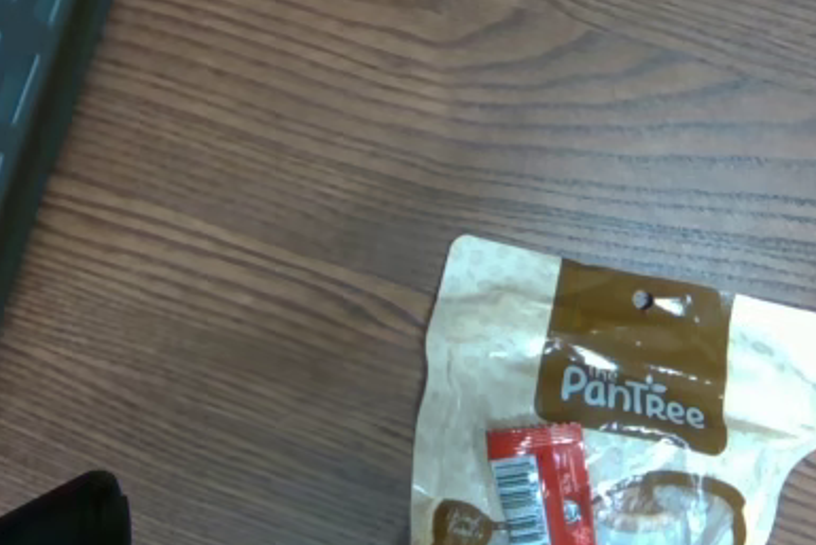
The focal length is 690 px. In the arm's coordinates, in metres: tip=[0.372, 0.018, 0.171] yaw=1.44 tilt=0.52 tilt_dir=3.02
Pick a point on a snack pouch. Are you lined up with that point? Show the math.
Snack pouch: at (687, 370)
Going straight down, the gripper lands at: (481, 389)
Error right in the picture ≈ 0.077 m
Error up in the picture ≈ 0.006 m
Picture right, in the arm's axes = (cos(yaw), sin(yaw)) = (cos(1.44), sin(1.44)) = (0.130, 0.991)
Picture up, in the arm's axes = (-sin(yaw), cos(yaw)) = (-0.991, 0.130)
Move = error right × picture right + error up × picture up = 0.077 × (0.130, 0.991) + 0.006 × (-0.991, 0.130) = (0.004, 0.077) m
Goal = tip + move = (0.372, 0.018) + (0.004, 0.077) = (0.376, 0.095) m
Length of the move = √(0.004² + 0.077²) = 0.077 m
Lined up (within 0.02 m)? 0.077 ≥ 0.02, so no
